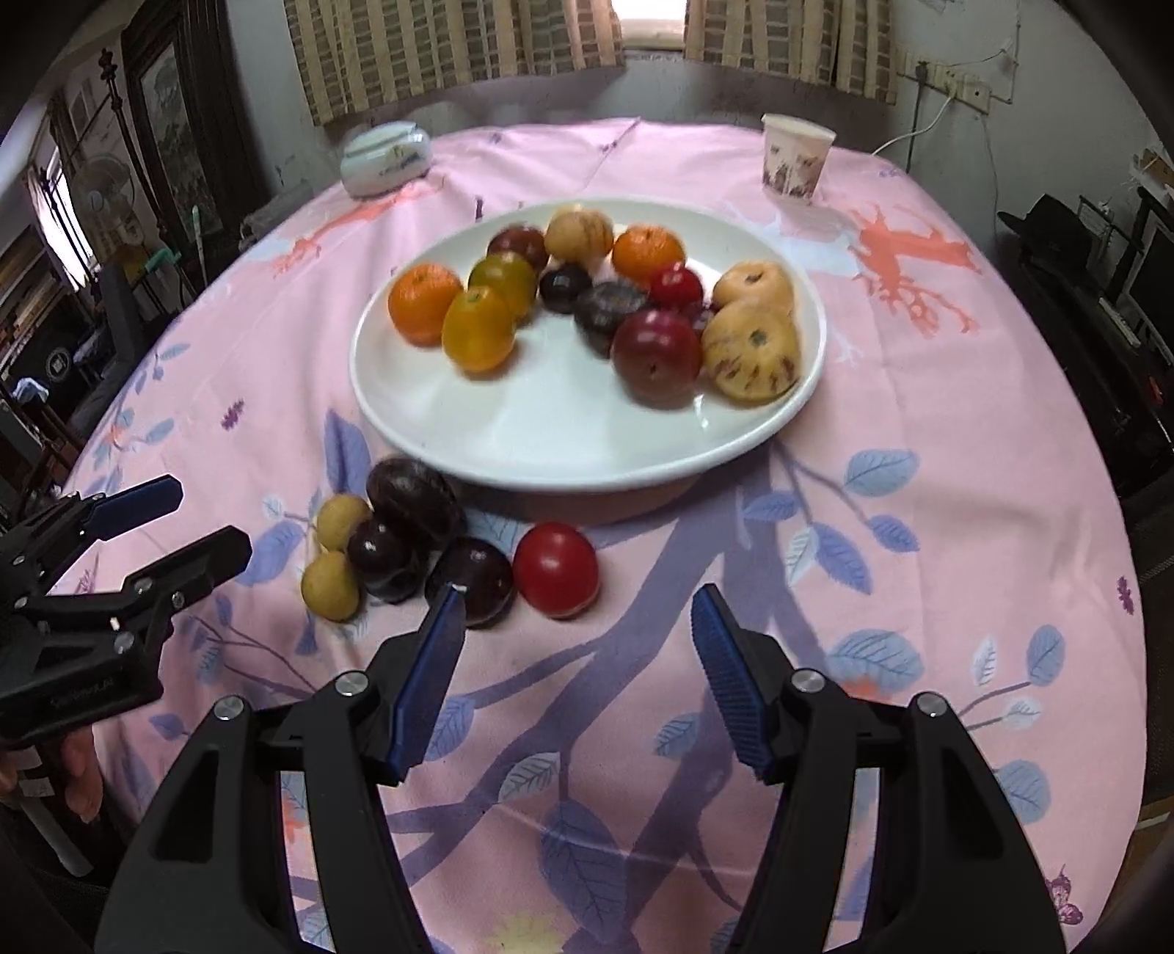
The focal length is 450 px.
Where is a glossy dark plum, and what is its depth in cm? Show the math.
Pixel: (475, 564)
Endpoints: (437, 561), (511, 603)
Apparent span = sqrt((511 - 437)^2 + (603 - 561)^2) = 85 px
True span ≈ 3.0 cm
Depth = focal length * true span / apparent span = 450 * 3.0 / 85 = 15.9 cm
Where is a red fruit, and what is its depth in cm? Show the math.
Pixel: (556, 568)
Endpoints: (556, 522), (556, 618)
Apparent span = 618 - 522 = 96 px
True span ≈ 3.3 cm
Depth = focal length * true span / apparent span = 450 * 3.3 / 96 = 15.5 cm
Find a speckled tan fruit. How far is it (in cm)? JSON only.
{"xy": [752, 356], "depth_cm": 17.5}
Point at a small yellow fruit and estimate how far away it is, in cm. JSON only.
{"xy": [344, 511], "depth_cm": 17.1}
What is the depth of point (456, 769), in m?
0.13
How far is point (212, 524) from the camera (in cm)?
19.9
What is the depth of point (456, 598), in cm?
11.2
